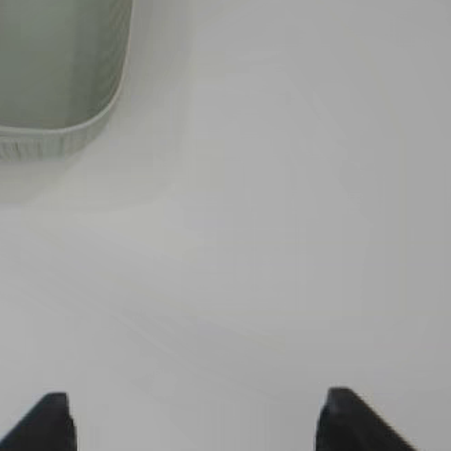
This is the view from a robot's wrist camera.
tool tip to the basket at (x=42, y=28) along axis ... 34 cm
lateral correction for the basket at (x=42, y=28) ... Left
